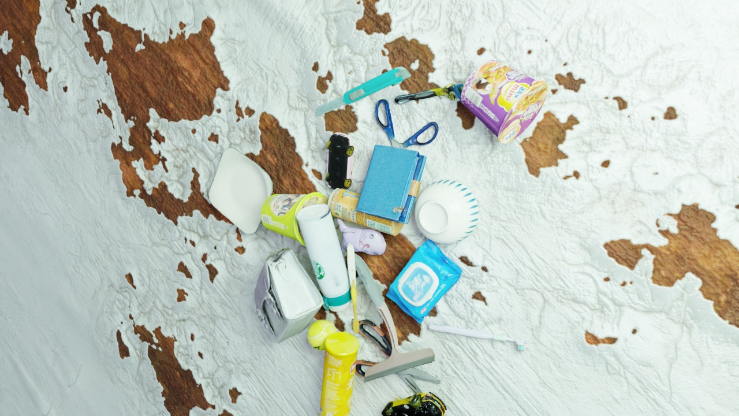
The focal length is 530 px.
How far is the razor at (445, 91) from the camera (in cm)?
93.6
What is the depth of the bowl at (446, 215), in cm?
94.2
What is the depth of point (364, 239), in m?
1.035
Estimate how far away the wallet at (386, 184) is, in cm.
96.8
